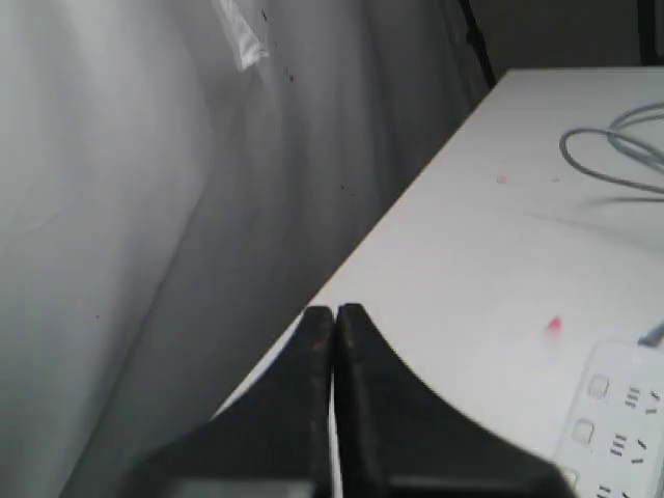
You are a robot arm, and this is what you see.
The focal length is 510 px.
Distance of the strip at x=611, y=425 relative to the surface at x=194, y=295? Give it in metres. 0.583m
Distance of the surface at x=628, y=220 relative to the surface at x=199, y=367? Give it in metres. 0.634m
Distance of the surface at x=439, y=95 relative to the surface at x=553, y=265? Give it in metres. 0.736m
